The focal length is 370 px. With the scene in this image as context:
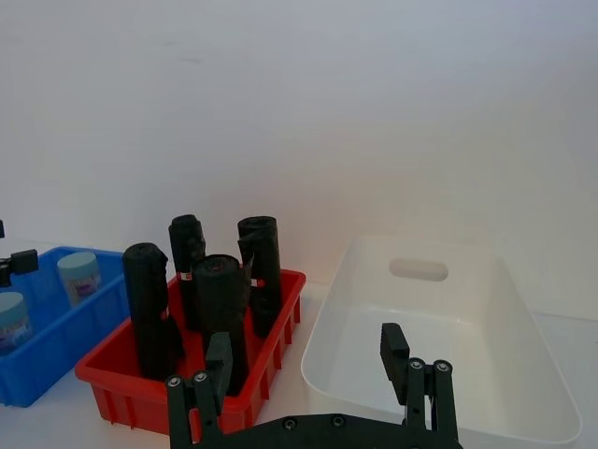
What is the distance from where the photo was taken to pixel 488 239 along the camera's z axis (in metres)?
0.522

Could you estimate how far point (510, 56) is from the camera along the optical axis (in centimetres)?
43.6

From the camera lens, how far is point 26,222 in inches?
30.42

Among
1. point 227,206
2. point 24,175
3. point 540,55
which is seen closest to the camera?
point 540,55

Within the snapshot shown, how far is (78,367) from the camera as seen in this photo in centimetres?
35.0

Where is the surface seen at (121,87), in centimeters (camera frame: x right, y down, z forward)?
(-28.6, -22.4, 59.5)

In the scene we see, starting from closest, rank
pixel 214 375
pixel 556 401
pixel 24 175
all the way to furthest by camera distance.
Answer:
pixel 214 375 < pixel 556 401 < pixel 24 175

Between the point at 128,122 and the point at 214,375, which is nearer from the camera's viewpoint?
the point at 214,375

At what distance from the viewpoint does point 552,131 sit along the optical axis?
1.482 feet

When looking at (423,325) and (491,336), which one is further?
(423,325)

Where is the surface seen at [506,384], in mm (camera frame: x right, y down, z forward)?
(216, 165, 377)

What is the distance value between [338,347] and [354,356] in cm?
2.3

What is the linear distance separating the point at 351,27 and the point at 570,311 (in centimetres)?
50.4

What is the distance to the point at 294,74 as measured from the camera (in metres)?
0.514

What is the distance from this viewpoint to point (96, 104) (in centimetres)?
61.8

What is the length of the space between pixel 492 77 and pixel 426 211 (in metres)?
0.191

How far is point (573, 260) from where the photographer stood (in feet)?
1.642

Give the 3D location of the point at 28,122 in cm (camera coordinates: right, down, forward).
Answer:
(-49.5, -18.9, 67.0)

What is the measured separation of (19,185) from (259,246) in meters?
0.611

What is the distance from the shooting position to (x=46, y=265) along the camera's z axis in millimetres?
569

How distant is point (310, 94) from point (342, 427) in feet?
1.558

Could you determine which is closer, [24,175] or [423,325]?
[423,325]

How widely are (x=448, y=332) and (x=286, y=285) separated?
0.229 metres
